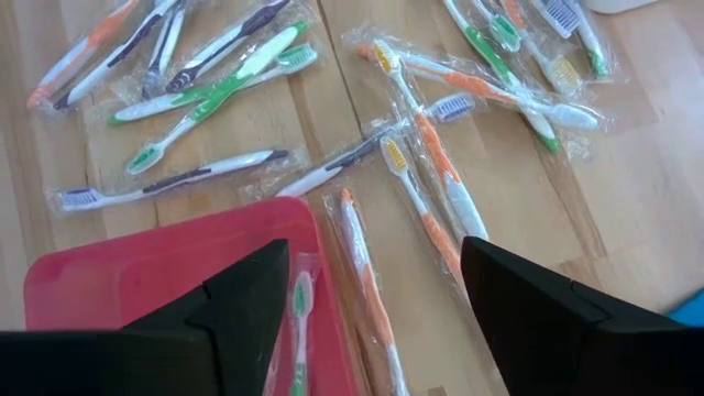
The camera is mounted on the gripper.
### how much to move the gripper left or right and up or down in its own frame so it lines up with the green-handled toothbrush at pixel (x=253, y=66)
left: 8.6 centimeters and up: 5.2 centimeters

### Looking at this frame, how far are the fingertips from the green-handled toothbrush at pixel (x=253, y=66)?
22.9 centimeters

